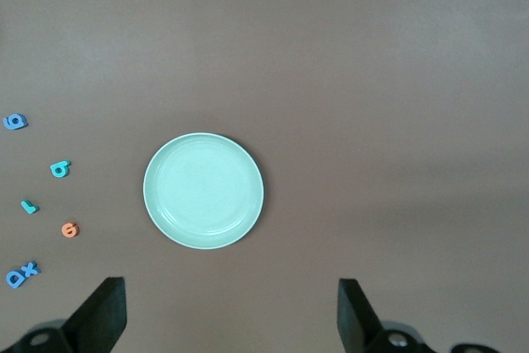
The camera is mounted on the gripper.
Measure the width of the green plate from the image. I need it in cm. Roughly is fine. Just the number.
20

